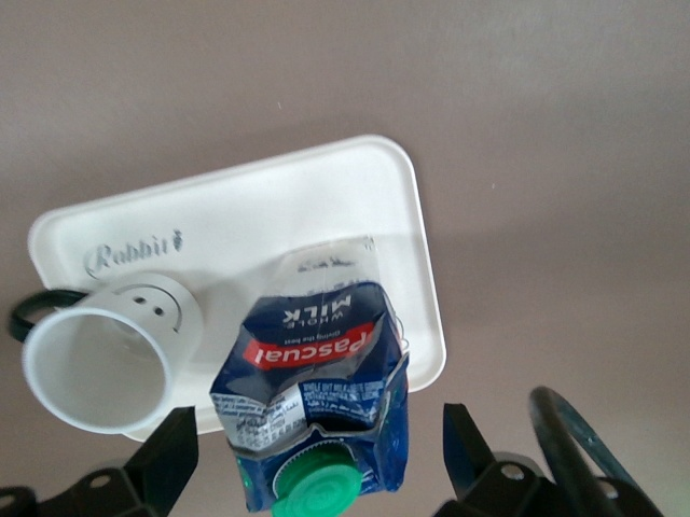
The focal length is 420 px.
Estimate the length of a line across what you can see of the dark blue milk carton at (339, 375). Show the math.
Real size ≈ 8.1 cm
Opposite edges: (218, 413), (406, 355)
Size in pixels = √((406 - 218)² + (413 - 355)²) = 197 px
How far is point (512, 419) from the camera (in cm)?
39.3
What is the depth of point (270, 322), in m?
0.21
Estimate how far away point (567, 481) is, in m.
0.10
